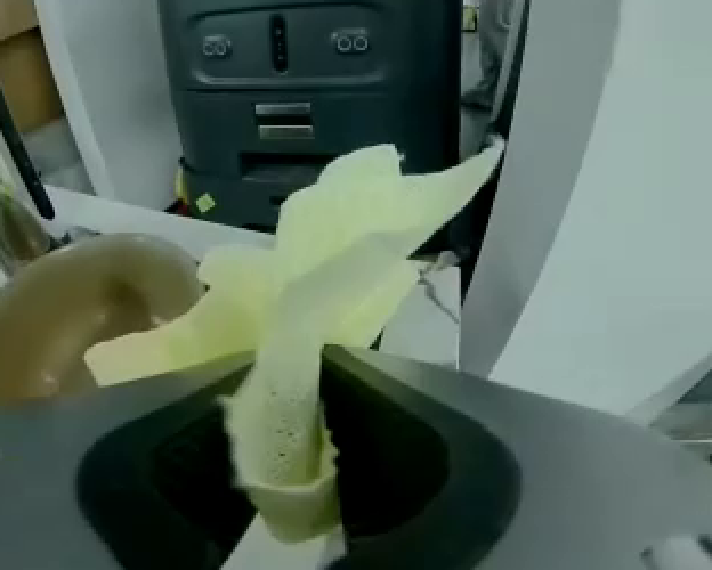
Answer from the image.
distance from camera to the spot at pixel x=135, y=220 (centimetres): 20
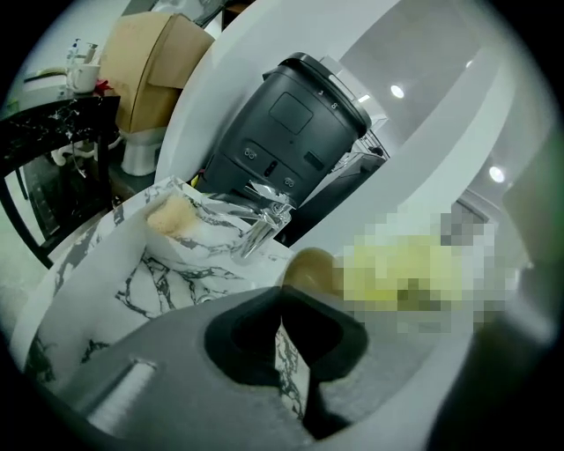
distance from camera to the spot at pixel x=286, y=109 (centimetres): 45
